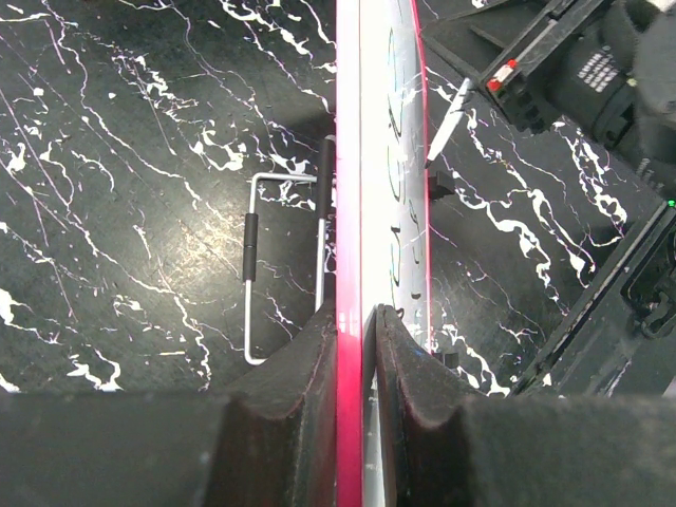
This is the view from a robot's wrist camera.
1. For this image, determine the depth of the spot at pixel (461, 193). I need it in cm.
42 cm.
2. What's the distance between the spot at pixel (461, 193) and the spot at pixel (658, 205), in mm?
242 mm.
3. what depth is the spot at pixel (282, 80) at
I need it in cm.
39 cm.
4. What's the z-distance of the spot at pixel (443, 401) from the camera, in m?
0.07 m.
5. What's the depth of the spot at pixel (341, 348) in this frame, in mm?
114 mm.
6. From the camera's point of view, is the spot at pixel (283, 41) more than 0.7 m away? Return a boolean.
False
